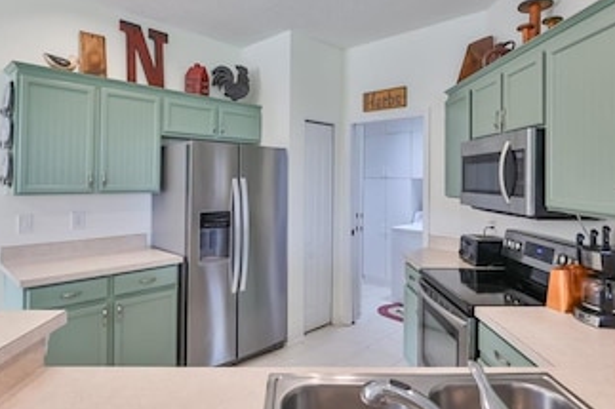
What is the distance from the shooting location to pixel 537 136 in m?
1.84

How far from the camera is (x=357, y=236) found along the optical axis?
421 centimetres

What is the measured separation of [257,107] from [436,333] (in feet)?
8.19

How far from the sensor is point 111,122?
2847mm

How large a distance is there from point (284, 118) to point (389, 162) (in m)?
2.31

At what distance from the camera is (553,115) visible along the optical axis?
1716 mm

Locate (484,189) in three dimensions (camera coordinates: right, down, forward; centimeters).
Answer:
(101, -10, 231)

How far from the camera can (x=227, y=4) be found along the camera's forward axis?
293 centimetres

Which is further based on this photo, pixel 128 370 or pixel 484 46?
pixel 484 46

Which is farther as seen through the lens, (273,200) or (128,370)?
(273,200)

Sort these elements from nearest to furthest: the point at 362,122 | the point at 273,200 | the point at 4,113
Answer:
the point at 4,113
the point at 273,200
the point at 362,122

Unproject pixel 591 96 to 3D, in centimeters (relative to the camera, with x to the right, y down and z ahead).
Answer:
(106, -41, 149)

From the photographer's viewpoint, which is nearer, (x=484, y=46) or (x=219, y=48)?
(x=484, y=46)

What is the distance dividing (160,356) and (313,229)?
1659mm

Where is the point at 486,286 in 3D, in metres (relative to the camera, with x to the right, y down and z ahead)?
(0.94, 0.42, 2.18)

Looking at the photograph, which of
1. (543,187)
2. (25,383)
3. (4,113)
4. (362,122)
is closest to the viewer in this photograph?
(25,383)

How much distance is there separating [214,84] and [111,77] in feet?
2.77

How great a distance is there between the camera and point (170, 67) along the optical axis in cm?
340

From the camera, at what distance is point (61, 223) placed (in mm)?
2945

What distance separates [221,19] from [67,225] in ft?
6.48

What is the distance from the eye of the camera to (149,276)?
9.16ft

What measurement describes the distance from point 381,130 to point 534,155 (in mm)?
3655

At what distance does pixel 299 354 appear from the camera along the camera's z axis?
346cm
